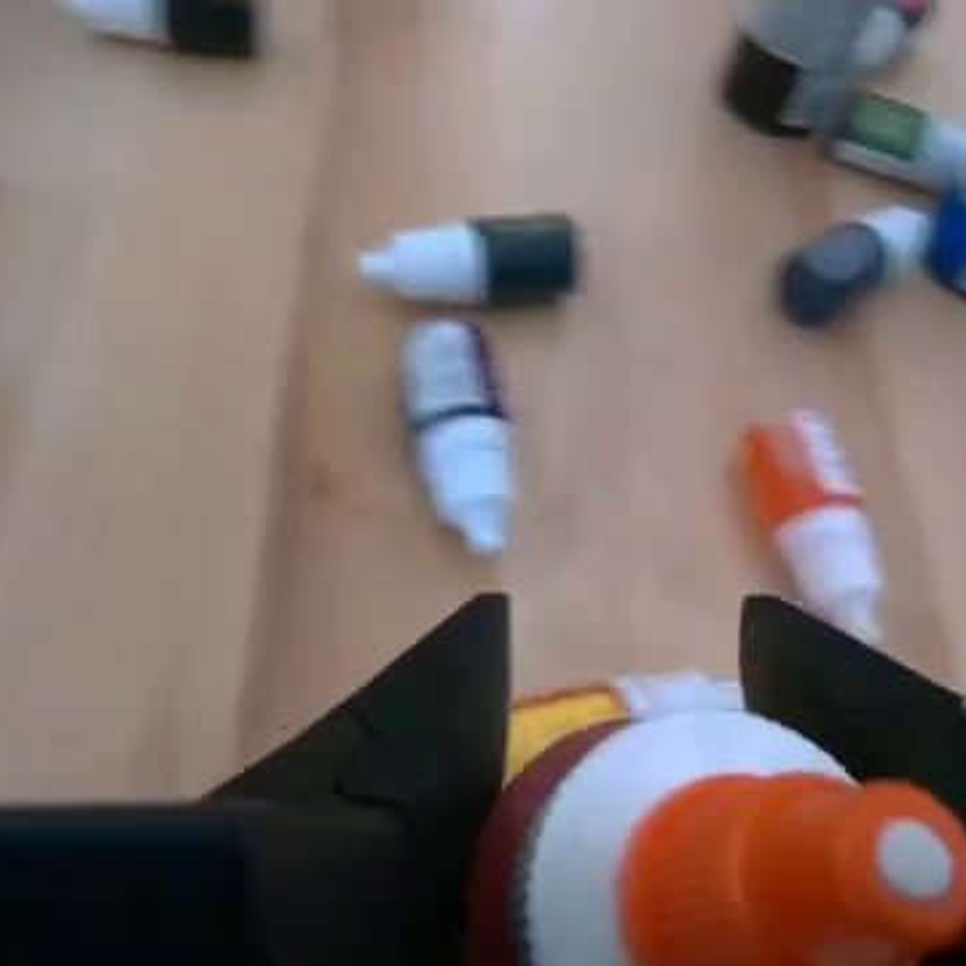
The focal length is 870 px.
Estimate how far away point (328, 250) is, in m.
0.203
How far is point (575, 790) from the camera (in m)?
0.067
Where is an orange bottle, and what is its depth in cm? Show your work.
Position in the image: (792, 460)
Opposite edges: (780, 548), (861, 513)
Span in pixels = √((861 − 780)² + (548 − 513)²) = 88 px
Physical span ≈ 1.7 cm
Distance from the camera = focal length × physical span ÷ span in pixels = 870 × 1.7 ÷ 88 = 16.8 cm
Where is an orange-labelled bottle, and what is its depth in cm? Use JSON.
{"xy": [792, 870], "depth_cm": 4.9}
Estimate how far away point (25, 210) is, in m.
0.193
